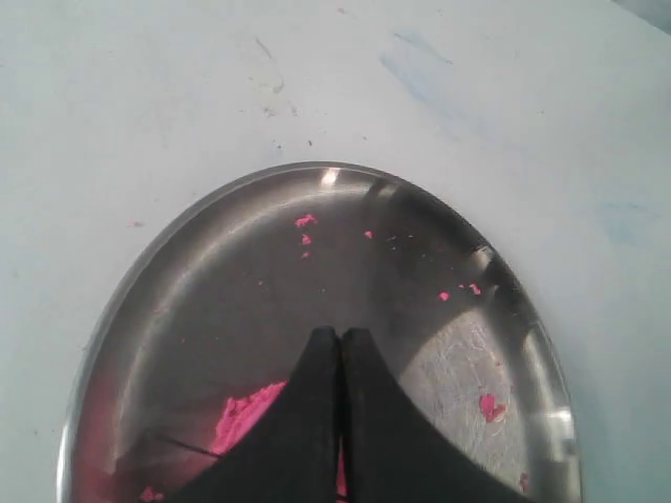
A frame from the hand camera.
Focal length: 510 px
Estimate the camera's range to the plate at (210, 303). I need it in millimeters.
215

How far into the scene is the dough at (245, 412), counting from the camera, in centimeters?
20.5

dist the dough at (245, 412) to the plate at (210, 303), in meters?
0.046

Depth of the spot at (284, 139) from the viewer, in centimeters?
26.9

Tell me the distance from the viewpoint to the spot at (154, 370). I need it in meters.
0.195

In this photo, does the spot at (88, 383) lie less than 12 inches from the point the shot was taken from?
Yes.

